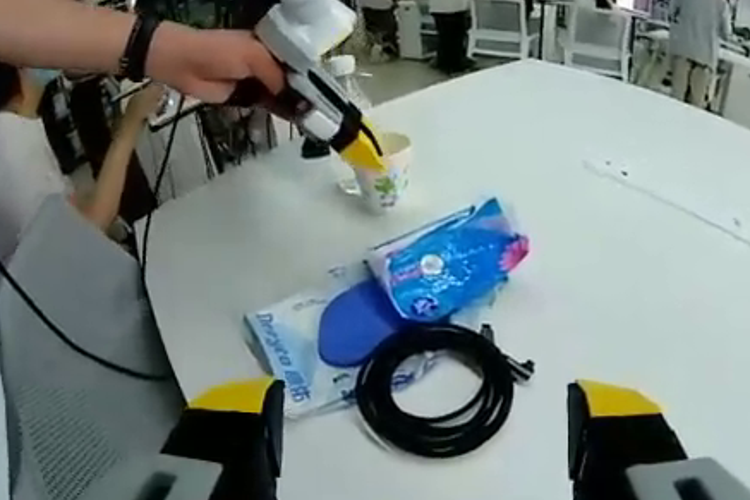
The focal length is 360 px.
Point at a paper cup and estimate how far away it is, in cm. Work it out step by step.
Location: (383, 191)
Edges: (377, 212), (387, 132)
Size in pixels = √((387 − 377)² + (212 − 132)²) = 81 px
True size ≈ 9.8 cm
Depth = focal length × true size / size in pixels = 360 × 9.8 / 81 = 43.6 cm
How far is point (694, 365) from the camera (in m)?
0.23
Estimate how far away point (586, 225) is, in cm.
39.6
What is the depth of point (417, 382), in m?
0.26
